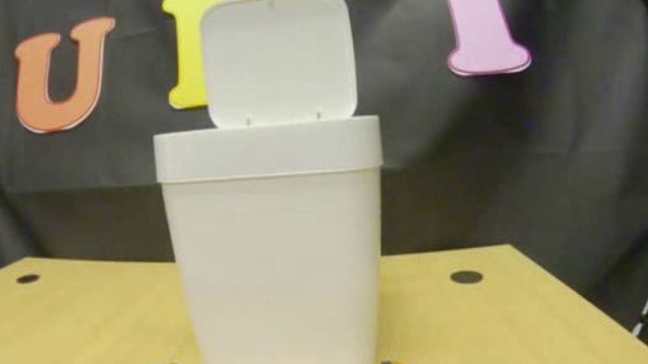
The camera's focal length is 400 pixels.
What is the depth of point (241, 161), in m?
0.325
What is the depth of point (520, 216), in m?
0.700
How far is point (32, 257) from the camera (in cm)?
92.5
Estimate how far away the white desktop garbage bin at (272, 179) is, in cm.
34.4
